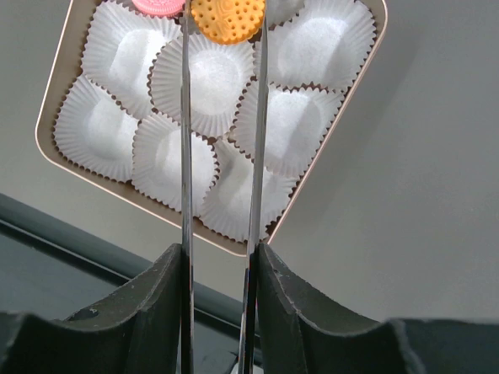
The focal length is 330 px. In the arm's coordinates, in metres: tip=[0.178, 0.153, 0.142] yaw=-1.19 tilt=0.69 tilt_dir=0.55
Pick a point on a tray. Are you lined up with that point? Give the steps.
Tray: pixel (65, 71)
Spot straight below the gripper: (243, 201)
Offset right in the image ≈ -0.125 m
Offset up in the image ≈ 0.096 m
Image right, in the arm's axes = (cos(yaw), sin(yaw)) = (cos(-1.19), sin(-1.19)) = (0.372, -0.928)
Image up, in the arm's axes = (-sin(yaw), cos(yaw)) = (0.928, 0.372)
Move = offset right × image right + offset up × image up = -0.125 × (0.372, -0.928) + 0.096 × (0.928, 0.372) = (0.043, 0.152) m
New position = tip + move = (0.178, 0.153) + (0.043, 0.152) = (0.221, 0.305) m
Distance to move = √(0.043² + 0.152²) = 0.158 m
Lined up (within 0.02 m)? 0.158 ≥ 0.02, so no
